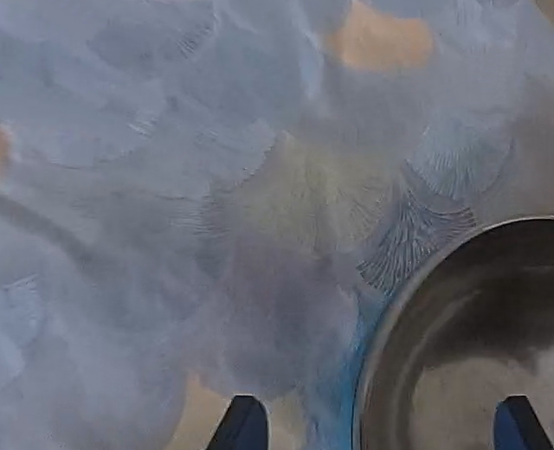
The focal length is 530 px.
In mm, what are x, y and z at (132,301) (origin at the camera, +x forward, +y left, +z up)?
(166, 47, -24)

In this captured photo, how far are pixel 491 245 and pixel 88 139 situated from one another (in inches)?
5.45

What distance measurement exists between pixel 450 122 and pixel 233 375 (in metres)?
0.14

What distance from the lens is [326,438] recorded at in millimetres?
163

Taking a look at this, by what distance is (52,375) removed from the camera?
0.15m

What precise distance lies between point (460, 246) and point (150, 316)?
9.8 cm

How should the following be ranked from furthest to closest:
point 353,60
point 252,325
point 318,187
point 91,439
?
1. point 353,60
2. point 318,187
3. point 252,325
4. point 91,439

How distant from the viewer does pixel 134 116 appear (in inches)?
7.41

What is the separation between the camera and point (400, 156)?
0.671 feet

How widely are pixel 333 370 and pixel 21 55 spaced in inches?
6.63

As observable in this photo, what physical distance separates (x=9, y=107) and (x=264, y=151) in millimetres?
99

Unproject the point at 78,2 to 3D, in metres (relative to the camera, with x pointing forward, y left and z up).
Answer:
(0.200, 0.087, 0.093)

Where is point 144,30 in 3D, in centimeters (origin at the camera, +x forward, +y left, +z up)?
(20.1, 5.5, 7.8)

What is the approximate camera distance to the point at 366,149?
0.664 ft

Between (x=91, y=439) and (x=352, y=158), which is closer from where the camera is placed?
(x=91, y=439)

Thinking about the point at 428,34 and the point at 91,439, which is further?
the point at 428,34

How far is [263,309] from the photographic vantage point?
174 millimetres

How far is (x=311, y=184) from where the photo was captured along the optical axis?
7.58 inches

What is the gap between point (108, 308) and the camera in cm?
16.4

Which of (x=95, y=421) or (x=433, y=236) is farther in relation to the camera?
(x=433, y=236)

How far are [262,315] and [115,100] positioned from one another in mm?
95

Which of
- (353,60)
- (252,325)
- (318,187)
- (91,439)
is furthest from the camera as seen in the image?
(353,60)

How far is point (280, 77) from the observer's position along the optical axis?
0.677 feet
